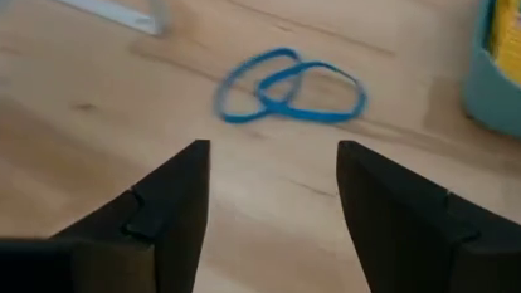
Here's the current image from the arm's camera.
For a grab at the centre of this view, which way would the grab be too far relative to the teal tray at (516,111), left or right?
Left.
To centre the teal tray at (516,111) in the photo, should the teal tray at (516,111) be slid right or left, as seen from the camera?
Left.
